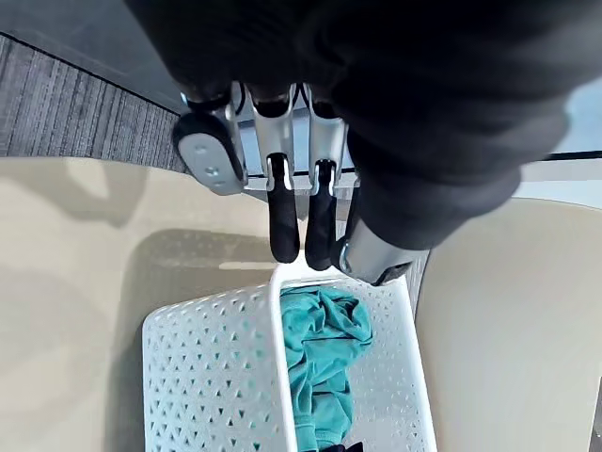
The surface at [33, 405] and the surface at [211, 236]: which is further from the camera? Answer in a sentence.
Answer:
The surface at [211, 236] is the more distant one.
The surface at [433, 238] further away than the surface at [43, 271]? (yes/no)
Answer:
no
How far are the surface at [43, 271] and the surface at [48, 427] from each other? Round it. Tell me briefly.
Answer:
Just about 0.09 meters.
